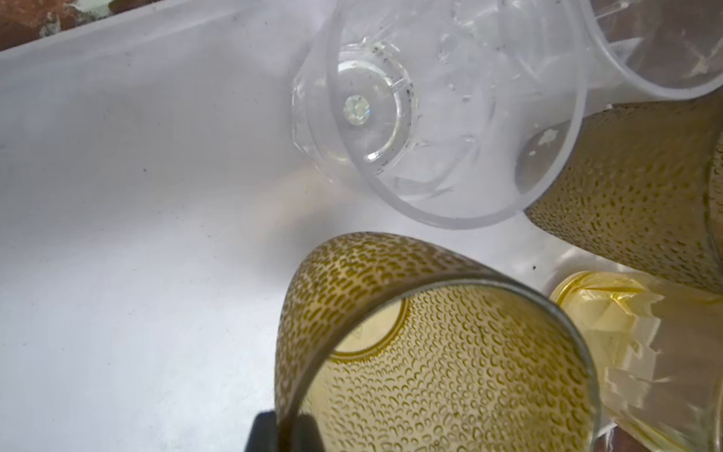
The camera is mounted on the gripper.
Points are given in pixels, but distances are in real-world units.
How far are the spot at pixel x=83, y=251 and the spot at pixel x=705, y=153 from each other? 23.0 cm
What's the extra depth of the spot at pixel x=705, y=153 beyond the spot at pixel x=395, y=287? 5.8 cm
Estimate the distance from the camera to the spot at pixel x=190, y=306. 19.0 cm
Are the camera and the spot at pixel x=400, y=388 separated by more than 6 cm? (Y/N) Y
